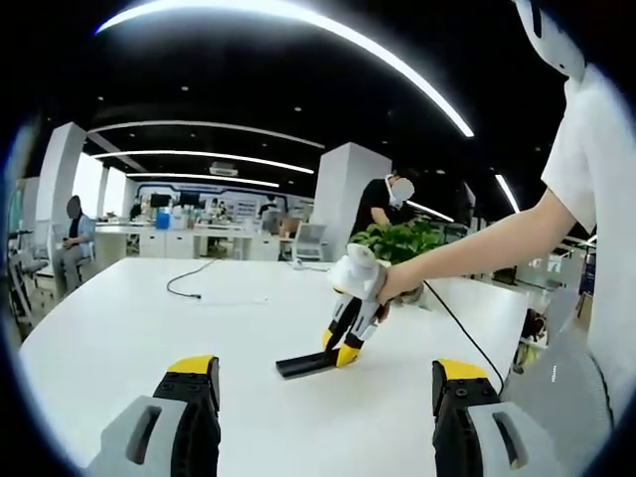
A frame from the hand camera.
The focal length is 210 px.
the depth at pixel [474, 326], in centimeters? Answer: approximately 53.5 cm
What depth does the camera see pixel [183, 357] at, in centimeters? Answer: approximately 26.4 cm
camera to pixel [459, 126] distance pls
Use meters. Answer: approximately 1.832 m
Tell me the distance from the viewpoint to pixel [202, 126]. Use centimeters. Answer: approximately 276.8 cm
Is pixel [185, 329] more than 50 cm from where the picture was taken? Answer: no
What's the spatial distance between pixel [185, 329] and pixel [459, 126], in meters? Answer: approximately 2.972 m
